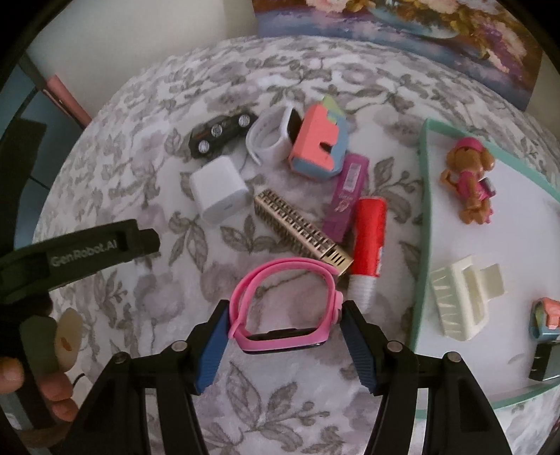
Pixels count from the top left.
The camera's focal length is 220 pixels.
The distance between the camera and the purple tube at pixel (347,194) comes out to 0.151 meters.
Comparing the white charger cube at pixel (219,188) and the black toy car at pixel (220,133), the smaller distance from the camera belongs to the white charger cube.
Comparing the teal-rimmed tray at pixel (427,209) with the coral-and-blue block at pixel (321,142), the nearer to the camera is the teal-rimmed tray.
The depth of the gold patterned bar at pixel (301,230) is 0.139 meters.
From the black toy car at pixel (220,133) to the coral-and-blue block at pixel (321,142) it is 0.090 meters.
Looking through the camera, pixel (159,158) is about 0.225 meters away.
